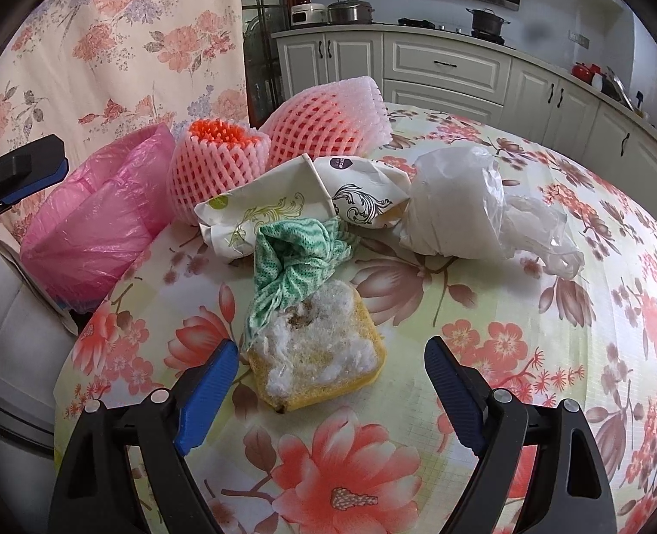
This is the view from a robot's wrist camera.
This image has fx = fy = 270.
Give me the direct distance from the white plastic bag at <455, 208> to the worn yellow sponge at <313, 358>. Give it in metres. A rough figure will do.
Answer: approximately 0.11 m
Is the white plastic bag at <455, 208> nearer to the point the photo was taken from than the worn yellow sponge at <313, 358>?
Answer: no
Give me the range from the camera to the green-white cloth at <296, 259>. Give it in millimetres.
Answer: approximately 119 mm
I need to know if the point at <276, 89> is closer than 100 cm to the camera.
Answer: no
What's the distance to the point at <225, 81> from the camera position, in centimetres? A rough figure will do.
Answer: approximately 49 cm
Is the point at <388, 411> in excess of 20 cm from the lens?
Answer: no
